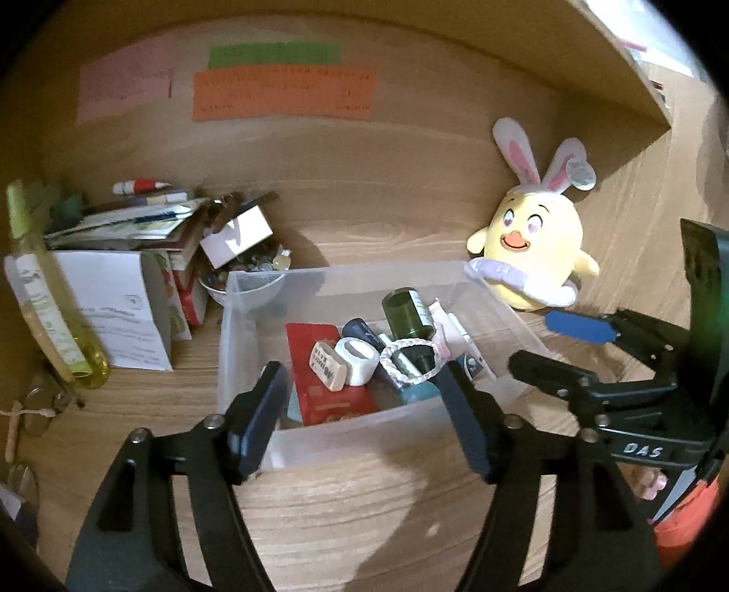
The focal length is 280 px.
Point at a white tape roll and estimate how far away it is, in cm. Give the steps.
Position in the image: (360, 356)
Opposite edges: (352, 337), (366, 382)
Size in the image = √((366 - 352)² + (382 - 337)²) = 47 px
Actual size ≈ 4.1 cm
Depth = focal length · actual size / size in the image = 280 · 4.1 / 47 = 24.4 cm
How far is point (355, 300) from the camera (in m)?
0.300
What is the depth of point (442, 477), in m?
0.186
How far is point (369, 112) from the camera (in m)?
0.283
